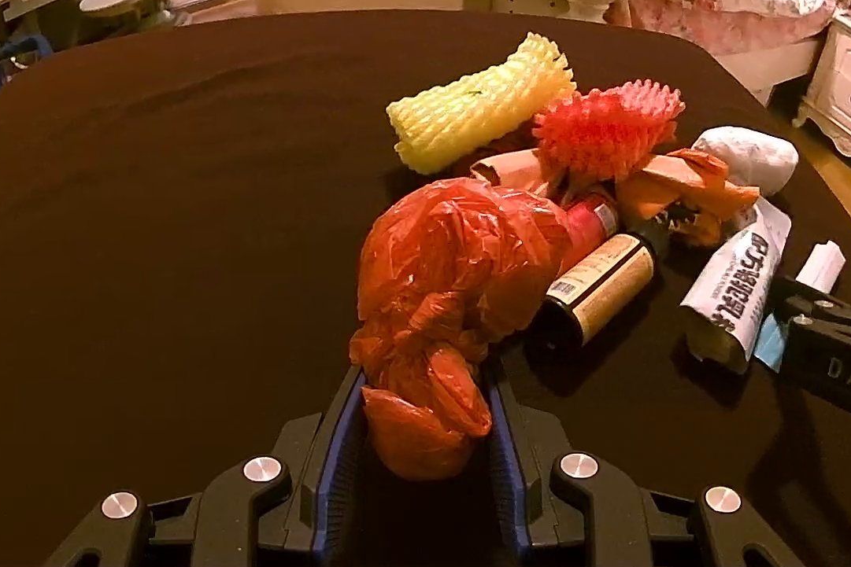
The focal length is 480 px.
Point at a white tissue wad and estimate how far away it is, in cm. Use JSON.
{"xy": [748, 159], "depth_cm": 20.1}
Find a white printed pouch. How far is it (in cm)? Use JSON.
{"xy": [736, 292], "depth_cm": 14.8}
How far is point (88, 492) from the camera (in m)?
0.117
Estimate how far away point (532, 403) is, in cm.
14.8
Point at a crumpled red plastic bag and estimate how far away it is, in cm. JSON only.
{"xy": [456, 273], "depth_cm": 10.0}
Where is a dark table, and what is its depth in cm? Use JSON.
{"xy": [102, 218], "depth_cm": 20.9}
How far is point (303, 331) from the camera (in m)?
0.167
